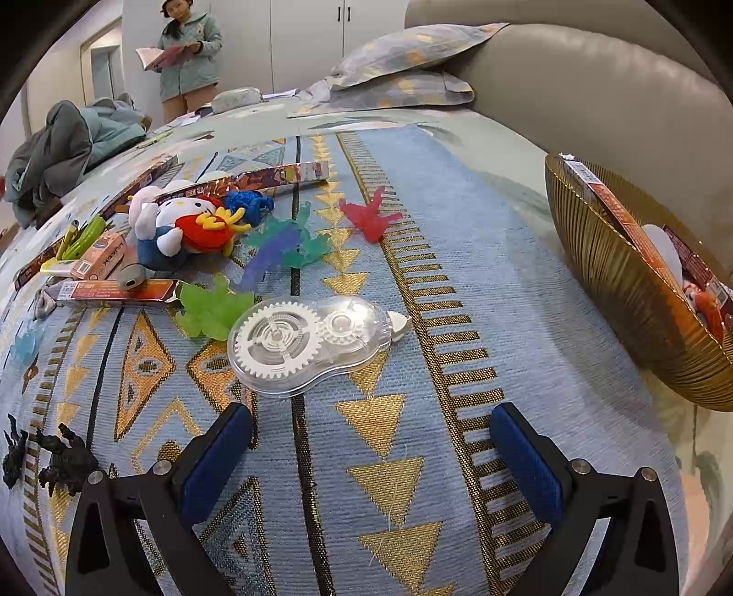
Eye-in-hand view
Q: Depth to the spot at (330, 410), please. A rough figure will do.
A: About 11 cm.
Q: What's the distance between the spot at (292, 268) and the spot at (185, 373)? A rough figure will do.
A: About 9 cm.
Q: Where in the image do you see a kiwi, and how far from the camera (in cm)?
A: Not in this picture.
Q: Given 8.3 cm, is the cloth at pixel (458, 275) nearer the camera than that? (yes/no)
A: No.
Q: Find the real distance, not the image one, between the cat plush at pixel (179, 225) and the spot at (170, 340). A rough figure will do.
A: About 7 cm.
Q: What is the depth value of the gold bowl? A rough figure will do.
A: About 11 cm.
